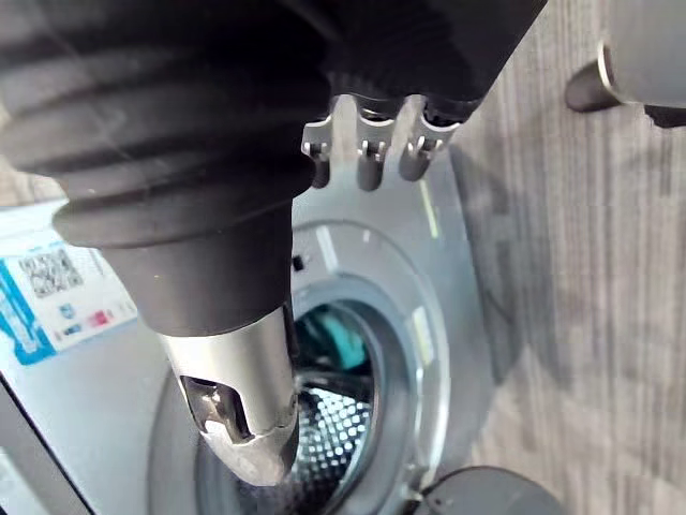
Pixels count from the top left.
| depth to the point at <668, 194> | 441 millimetres |
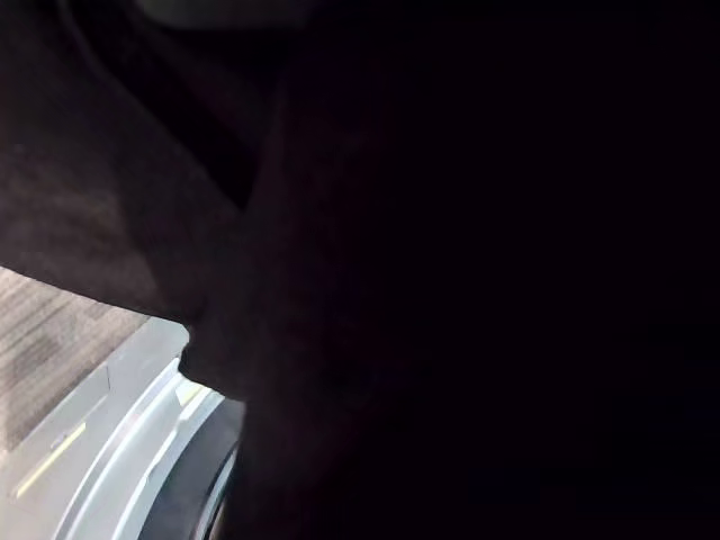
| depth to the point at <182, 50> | 67 millimetres |
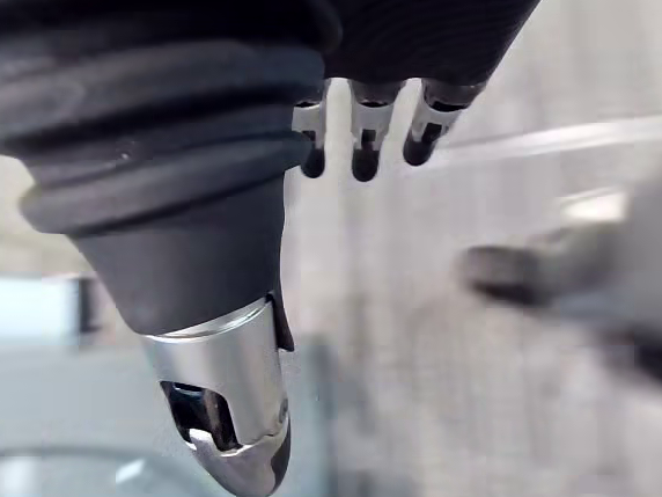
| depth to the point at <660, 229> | 192 millimetres |
